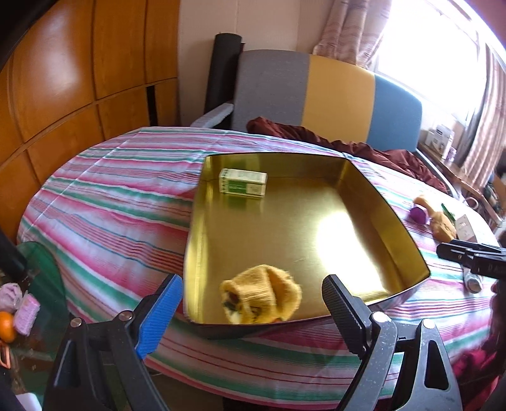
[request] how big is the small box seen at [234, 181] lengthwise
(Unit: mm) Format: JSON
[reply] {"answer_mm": 73}
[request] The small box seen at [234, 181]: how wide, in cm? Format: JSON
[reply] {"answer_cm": 4.1}
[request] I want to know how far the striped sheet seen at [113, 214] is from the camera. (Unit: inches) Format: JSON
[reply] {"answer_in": 10.4}
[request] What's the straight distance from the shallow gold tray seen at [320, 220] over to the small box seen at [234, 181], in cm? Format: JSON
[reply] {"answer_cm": 14.4}
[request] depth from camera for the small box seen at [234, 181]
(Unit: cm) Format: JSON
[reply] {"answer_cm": 29.6}
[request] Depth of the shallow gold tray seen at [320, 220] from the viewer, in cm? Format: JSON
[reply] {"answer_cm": 28.0}
